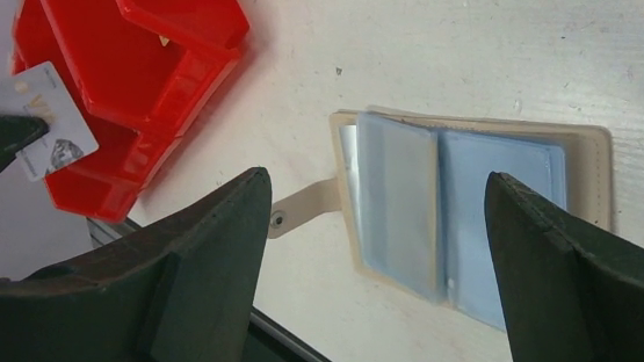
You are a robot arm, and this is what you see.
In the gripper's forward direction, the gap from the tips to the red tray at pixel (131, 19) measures 142 millimeters.
